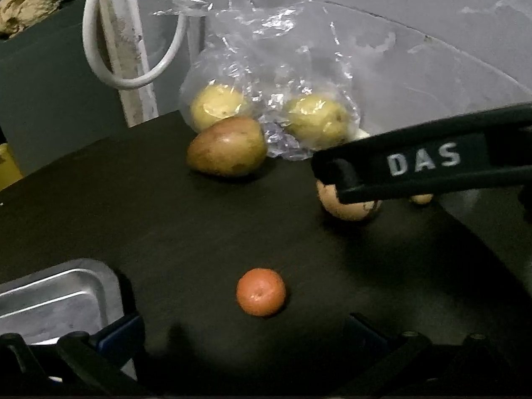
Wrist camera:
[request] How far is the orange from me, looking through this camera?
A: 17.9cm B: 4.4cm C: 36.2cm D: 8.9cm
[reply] A: 17.9cm
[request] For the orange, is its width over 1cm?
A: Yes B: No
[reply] A: Yes
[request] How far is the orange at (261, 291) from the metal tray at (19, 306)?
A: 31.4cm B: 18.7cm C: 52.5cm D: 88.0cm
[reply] B: 18.7cm
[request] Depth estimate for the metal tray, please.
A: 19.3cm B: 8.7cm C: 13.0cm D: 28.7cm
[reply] A: 19.3cm
